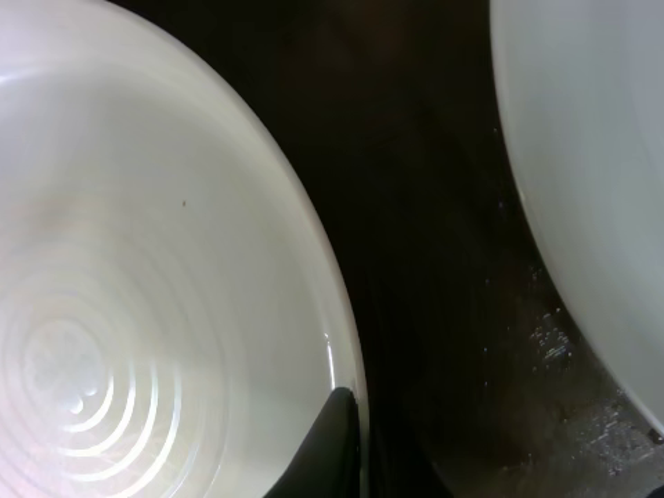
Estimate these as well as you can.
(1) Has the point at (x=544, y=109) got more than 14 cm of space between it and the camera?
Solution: No
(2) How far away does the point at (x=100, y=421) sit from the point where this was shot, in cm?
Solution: Roughly 13.3 cm.
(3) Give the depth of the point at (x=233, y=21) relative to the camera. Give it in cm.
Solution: Close to 11.1 cm.
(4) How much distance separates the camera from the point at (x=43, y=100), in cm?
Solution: Estimated at 13.3 cm.
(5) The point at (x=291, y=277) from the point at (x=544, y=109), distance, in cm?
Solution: 6.7 cm or so.
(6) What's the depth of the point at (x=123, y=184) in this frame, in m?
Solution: I'd say 0.125 m.
